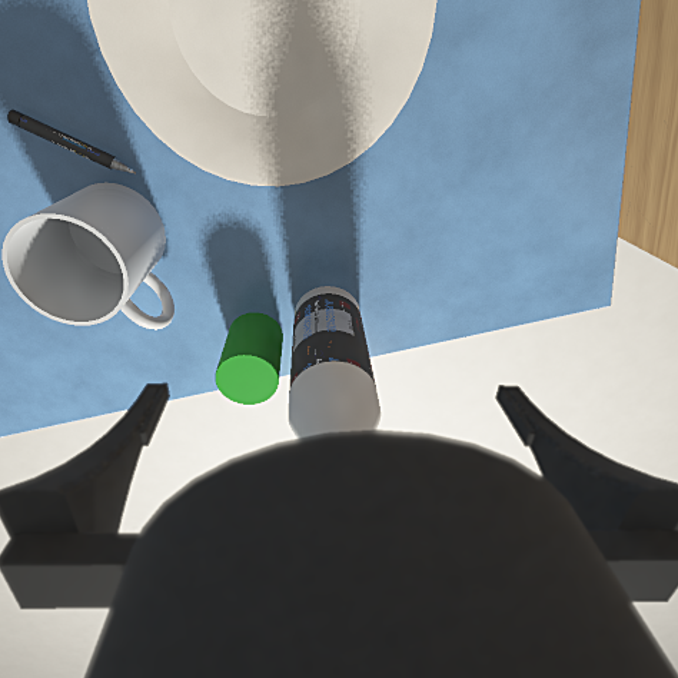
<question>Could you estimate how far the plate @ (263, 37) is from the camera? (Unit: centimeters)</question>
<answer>approximately 28.8 cm</answer>
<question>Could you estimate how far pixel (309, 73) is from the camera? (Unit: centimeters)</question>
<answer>approximately 30.1 cm</answer>
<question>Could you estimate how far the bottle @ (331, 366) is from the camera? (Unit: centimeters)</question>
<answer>approximately 28.8 cm</answer>
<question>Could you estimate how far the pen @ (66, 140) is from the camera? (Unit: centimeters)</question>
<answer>approximately 30.8 cm</answer>
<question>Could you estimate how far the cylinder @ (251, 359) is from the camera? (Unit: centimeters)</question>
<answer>approximately 34.6 cm</answer>
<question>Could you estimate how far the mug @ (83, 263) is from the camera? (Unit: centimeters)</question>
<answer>approximately 35.5 cm</answer>
